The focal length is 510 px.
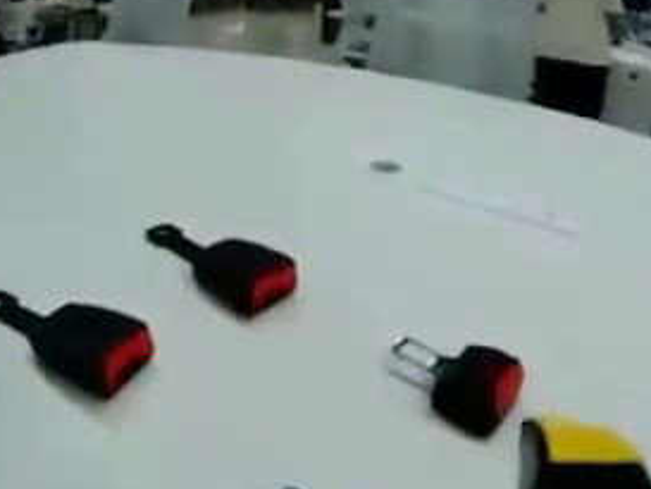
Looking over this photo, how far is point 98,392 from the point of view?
0.870 ft

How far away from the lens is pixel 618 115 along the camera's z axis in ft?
8.51

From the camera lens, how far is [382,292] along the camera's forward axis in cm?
39.5

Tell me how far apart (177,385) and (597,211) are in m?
0.53

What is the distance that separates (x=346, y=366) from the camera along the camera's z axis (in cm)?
32.0

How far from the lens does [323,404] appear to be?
0.29 metres

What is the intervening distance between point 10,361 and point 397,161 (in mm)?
519

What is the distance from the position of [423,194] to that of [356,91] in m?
0.50

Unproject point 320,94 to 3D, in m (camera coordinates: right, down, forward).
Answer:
(-0.003, -0.296, 0.970)

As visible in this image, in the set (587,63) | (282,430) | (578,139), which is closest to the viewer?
(282,430)

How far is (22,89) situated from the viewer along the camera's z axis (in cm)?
96.0

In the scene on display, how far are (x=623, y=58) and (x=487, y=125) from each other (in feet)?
7.80

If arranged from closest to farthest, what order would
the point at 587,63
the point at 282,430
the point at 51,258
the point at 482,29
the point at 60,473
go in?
the point at 60,473 < the point at 282,430 < the point at 51,258 < the point at 587,63 < the point at 482,29

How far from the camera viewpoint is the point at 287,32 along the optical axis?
207.87 inches

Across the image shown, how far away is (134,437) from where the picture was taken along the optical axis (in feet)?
0.82

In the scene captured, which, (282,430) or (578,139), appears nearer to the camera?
(282,430)

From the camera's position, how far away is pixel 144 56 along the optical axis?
132.4cm

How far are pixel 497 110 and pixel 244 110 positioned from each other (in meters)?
0.51

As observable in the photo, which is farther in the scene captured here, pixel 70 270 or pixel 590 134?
pixel 590 134

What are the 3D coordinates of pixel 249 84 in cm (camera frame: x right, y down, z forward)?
(-15.5, -33.8, 101.7)

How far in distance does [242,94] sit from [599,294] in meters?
0.75

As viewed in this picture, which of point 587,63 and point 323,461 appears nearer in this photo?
point 323,461

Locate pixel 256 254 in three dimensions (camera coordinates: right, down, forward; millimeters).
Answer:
(-52, 7, 375)
